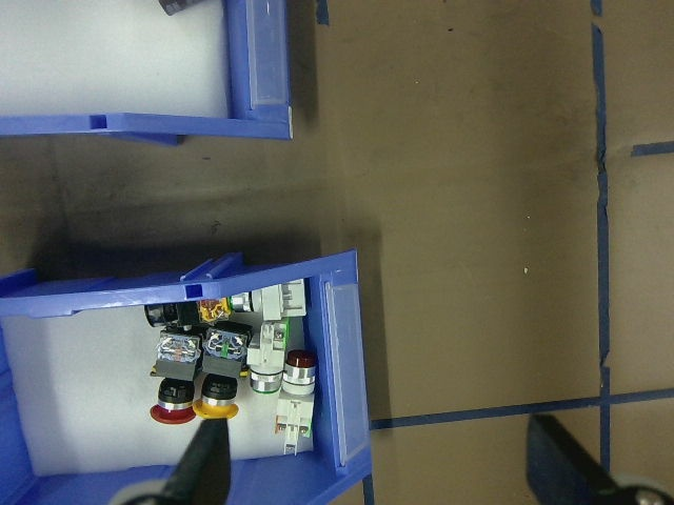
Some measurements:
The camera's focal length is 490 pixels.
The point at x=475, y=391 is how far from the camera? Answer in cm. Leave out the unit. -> 46.9
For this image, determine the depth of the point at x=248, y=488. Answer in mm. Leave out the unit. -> 403
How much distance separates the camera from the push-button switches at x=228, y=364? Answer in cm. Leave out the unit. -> 39.7
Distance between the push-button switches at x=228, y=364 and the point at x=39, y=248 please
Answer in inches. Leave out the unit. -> 8.2
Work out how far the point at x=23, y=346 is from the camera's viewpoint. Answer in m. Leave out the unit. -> 0.425
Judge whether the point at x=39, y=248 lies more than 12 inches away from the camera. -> yes
